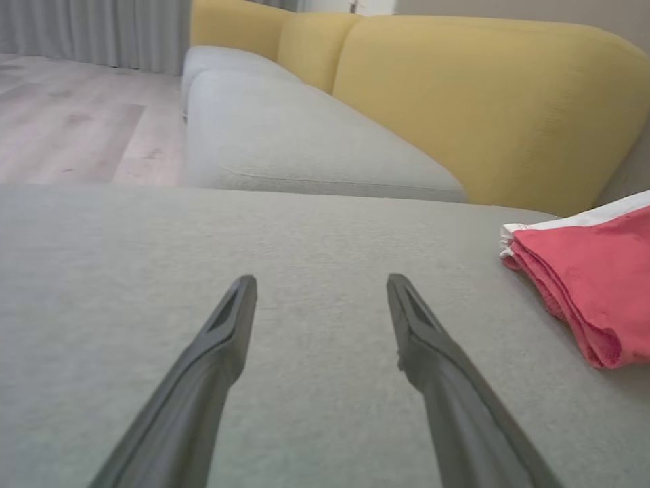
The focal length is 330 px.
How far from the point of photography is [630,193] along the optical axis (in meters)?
0.74

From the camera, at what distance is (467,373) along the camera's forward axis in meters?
0.07

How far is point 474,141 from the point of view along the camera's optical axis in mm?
779

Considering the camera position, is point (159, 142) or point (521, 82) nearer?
point (521, 82)

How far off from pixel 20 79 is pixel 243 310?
290.0 cm

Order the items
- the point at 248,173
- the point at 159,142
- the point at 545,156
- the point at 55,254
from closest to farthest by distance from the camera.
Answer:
the point at 55,254
the point at 248,173
the point at 545,156
the point at 159,142

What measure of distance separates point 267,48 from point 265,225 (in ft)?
8.62

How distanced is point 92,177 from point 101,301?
1167mm

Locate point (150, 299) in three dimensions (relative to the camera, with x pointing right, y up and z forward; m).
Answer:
(-0.106, -0.034, 0.197)

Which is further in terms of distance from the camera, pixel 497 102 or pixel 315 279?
pixel 497 102

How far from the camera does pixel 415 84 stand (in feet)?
3.26

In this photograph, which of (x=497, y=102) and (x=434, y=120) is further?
(x=434, y=120)

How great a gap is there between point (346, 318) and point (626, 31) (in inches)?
41.04

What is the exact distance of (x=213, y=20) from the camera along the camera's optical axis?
2327 mm

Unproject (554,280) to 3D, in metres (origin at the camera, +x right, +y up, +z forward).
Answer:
(0.185, -0.029, 0.264)

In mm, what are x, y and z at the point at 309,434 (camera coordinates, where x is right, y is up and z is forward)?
(-7, -90, 150)

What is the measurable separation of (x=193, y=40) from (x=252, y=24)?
44.9 cm

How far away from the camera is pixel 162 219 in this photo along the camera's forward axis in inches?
11.11

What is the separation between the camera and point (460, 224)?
40.4 centimetres

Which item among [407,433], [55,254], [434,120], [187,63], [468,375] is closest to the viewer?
[468,375]

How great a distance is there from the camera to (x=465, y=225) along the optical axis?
16.04 inches

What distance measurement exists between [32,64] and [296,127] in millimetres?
3033

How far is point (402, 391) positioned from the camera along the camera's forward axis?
0.18m
